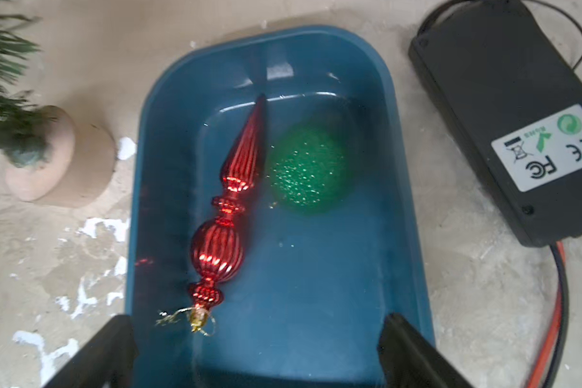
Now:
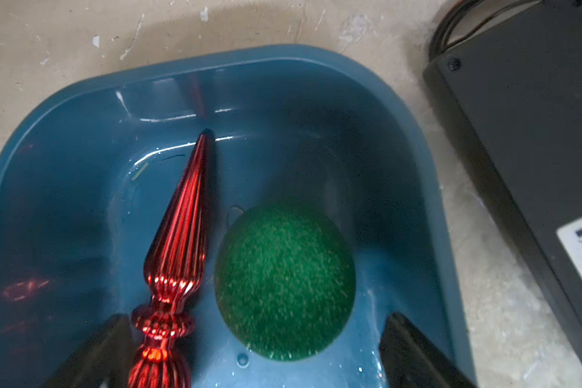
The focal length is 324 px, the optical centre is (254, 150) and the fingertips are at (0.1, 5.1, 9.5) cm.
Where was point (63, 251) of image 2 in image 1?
[173, 159]
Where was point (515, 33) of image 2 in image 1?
[464, 22]
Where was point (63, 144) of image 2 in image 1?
[180, 92]
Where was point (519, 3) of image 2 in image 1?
[471, 5]
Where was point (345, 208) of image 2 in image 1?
[351, 139]
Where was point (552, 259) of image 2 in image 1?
[488, 160]
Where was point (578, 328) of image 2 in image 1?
[507, 206]
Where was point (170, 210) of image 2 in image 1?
[237, 140]
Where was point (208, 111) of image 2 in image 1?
[262, 80]
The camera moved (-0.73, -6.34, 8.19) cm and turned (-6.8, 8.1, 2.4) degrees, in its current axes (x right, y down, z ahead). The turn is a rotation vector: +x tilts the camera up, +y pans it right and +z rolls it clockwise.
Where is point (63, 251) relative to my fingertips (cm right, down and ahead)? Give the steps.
In image 1: (173, 159)
Lens distortion: small
Without the rotation = (173, 159) rotated by (6.8, -8.1, -2.4) degrees = (121, 124)
Parallax in y = 124 − 251 = -127 px
Pixels from centre = 124 − 150 = -26 px
Depth = (focal length × move down − pixels from centre × move ahead) / parallax = (324 × (-6.34) − (-26) × 8.19) / (-127) = (-2054.16 − (-212.94)) / (-127) = -1841.22 / (-127) = 14.5 cm
Right of the camera ≈ -8.6 cm
Down from the camera ≈ 4.3 cm
From the fingertips = (right, down, depth) − fingertips = (-8.6, 4.3, 14.5) − (0.1, 5.1, 9.5) = (-8.7, -0.8, 5.0) cm
Between the fingers? no
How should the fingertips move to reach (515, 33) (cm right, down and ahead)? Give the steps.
In image 1: (464, 22)
Lens distortion: small
Without the rotation = (464, 22) rotated by (6.8, -8.1, -2.4) degrees = (407, -21)
Parallax in x = 407 − 515 = -108 px
Pixels from centre = 407 − 254 = 153 px
Depth = (focal length × move right − pixels from centre × move ahead) / parallax = (324 × (-0.73) − 153 × 8.19) / (-108) = (-236.52 − 1253.07) / (-108) = -1489.59 / (-108) = 13.8 cm
Right of the camera ≈ 11.1 cm
Down from the camera ≈ -4.7 cm
From the fingertips = (right, down, depth) − fingertips = (11.1, -4.7, 13.8) − (0.1, 5.1, 9.5) = (11.0, -9.8, 4.3) cm
Between the fingers? no
